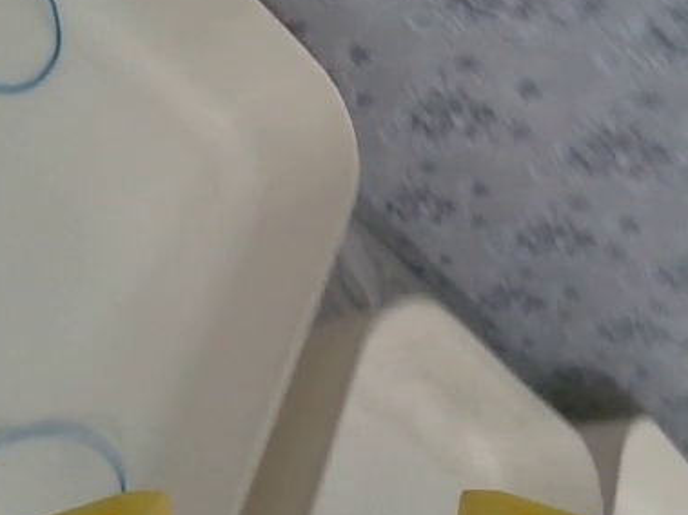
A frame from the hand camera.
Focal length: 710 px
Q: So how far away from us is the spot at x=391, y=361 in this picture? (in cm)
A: Depth: 44.1 cm.
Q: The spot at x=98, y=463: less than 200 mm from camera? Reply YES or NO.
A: NO
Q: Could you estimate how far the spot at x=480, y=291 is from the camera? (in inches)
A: It's roughly 20.7 in from the lens.
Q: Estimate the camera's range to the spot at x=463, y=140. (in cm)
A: I'd estimate 39.9 cm.
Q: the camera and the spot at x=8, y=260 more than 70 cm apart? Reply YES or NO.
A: NO
